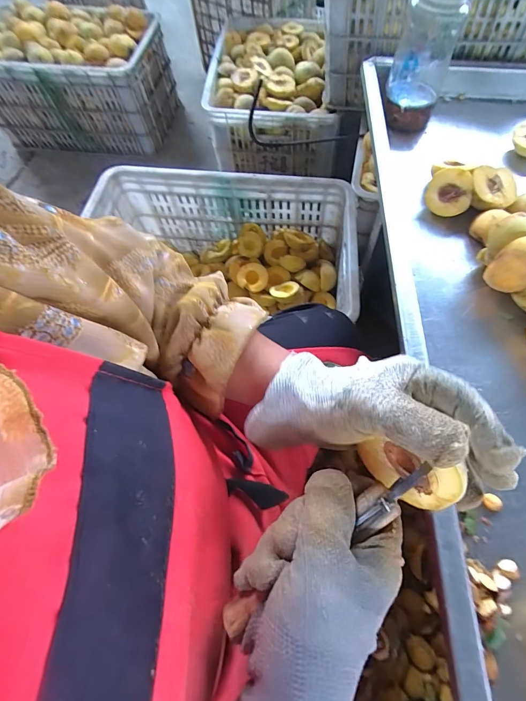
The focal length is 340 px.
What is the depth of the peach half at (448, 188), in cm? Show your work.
Endpoints: (448, 166), (448, 217)
Actual span ≈ 7.6 cm
Apparent span = 217 - 166 = 51 px
Depth = focal length · actual span / apparent span = 340 · 7.6 / 51 = 50.7 cm
